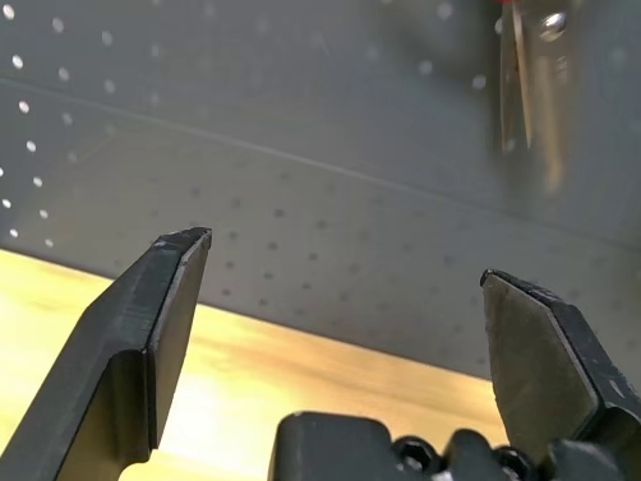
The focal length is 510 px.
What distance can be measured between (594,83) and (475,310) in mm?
137

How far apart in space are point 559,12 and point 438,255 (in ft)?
0.420

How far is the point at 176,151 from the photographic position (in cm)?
25.8

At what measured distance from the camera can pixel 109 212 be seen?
291 millimetres

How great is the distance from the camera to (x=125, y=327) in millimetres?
77

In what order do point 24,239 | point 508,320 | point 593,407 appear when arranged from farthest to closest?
1. point 24,239
2. point 508,320
3. point 593,407

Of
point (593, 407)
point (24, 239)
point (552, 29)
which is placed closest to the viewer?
point (593, 407)

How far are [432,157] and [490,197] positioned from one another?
3.6 cm

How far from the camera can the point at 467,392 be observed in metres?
0.304

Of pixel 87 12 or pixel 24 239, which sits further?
pixel 24 239

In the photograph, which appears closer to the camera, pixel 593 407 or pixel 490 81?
pixel 593 407

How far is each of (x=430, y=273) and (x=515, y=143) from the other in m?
0.086

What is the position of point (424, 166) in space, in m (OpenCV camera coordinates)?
(0.049, -0.035, 0.239)

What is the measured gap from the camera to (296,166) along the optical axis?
0.823 feet

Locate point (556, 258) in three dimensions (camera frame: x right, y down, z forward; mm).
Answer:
(121, 9, 259)

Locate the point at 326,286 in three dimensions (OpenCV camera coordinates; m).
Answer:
(0.003, 0.027, 0.297)

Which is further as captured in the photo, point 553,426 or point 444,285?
point 444,285

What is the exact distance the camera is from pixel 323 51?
215 millimetres

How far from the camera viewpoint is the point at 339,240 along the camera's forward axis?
275mm

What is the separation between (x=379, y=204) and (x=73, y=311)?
211mm

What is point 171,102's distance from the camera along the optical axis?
241 mm

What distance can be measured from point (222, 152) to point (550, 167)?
0.156m

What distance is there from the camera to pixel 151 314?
0.266ft
